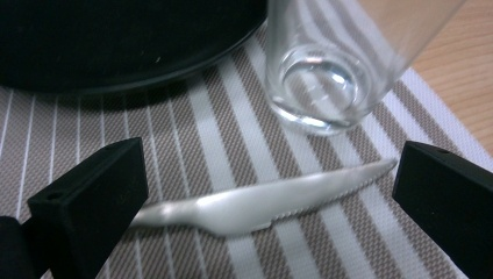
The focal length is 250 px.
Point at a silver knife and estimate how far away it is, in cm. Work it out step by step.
Location: (236, 212)
Opposite edges: (261, 184), (269, 225)
Apparent size = √((269 − 261)² + (225 − 184)²) = 42 px
True size ≈ 1.9 cm
Depth = focal length × true size ÷ apparent size = 250 × 1.9 ÷ 42 = 11.3 cm
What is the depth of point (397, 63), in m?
0.17
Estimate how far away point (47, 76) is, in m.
0.14
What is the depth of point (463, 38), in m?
0.19
